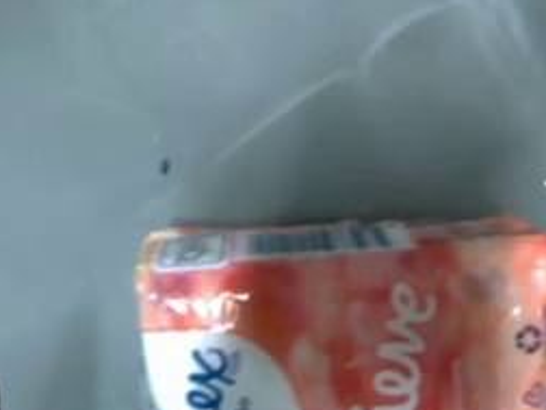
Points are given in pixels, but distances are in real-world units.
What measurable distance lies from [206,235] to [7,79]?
0.049 meters

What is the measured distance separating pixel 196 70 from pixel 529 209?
76mm

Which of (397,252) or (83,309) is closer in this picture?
(397,252)

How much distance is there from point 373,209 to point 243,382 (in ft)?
0.155

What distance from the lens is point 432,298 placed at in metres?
0.118

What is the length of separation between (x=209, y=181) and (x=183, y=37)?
0.095 feet

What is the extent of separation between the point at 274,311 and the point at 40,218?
0.181ft

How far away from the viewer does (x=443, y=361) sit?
11.9 centimetres

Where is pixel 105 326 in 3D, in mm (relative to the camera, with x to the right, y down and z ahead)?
(-33, 24, 149)

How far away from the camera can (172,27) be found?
0.456ft

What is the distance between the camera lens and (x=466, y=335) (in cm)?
11.9

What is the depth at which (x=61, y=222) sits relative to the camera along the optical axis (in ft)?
0.476

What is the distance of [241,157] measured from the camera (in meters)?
0.144

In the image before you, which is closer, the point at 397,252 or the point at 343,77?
the point at 397,252

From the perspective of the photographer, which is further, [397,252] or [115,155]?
[115,155]

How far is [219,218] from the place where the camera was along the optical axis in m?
0.146

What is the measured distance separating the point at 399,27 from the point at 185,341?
74mm

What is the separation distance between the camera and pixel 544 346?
121 millimetres

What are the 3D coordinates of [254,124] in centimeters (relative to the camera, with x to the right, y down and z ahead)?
(-0.3, -1.6, 14.3)

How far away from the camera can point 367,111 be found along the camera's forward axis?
0.470 feet

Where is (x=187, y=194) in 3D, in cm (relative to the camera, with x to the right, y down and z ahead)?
(-1.7, -0.2, 14.5)
